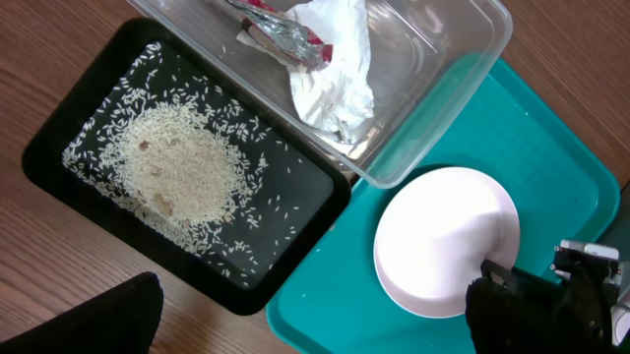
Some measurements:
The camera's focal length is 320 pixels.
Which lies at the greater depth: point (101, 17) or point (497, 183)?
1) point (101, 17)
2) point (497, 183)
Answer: 2) point (497, 183)
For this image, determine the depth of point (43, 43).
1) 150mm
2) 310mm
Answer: 2) 310mm
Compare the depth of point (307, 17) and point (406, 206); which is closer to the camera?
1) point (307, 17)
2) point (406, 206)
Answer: 1) point (307, 17)
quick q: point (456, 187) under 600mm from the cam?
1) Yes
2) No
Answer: 1) Yes
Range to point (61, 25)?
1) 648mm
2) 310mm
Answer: 2) 310mm
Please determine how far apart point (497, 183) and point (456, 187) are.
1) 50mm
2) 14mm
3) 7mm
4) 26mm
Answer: 1) 50mm
